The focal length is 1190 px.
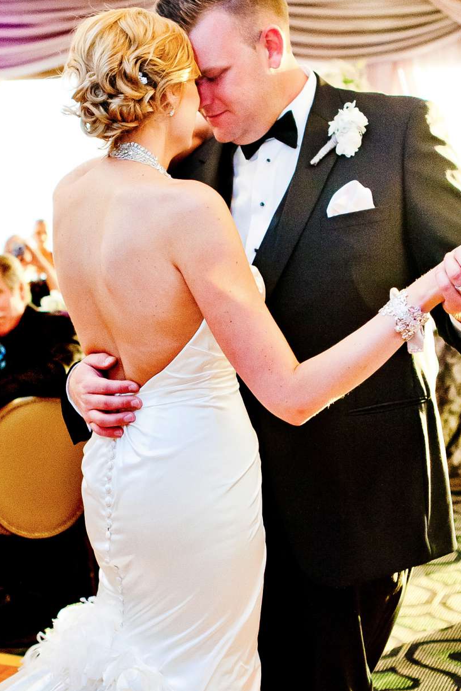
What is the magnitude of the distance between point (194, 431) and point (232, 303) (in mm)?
240

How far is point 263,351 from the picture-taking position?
5.67ft

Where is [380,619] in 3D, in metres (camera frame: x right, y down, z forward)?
(0.27, 0.49, 2.10)

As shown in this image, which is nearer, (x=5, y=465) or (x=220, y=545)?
(x=220, y=545)

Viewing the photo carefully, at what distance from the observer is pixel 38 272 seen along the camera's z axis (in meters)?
7.69

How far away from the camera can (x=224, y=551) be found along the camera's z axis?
1.85 m

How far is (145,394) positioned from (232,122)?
0.53 metres

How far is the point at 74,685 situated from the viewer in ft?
6.12

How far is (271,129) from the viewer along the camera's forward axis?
2.11 metres

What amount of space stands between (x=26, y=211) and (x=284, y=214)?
25.9 feet

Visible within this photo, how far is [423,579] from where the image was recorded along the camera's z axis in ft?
16.2

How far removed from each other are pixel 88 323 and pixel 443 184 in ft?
2.01

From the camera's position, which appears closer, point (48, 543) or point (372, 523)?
point (372, 523)

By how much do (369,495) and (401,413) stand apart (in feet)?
0.49

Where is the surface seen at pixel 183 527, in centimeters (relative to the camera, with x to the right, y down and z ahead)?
(-7, 28, 183)

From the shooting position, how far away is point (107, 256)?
176cm

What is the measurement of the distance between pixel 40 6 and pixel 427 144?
24.6ft

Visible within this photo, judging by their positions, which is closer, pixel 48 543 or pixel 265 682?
pixel 265 682

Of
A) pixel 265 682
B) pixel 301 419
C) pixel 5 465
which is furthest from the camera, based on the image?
pixel 5 465

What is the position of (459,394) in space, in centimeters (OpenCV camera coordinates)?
(126, 28, 666)

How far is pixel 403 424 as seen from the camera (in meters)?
2.02

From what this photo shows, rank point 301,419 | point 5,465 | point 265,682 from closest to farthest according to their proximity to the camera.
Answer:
point 301,419 < point 265,682 < point 5,465

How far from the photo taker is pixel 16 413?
379cm
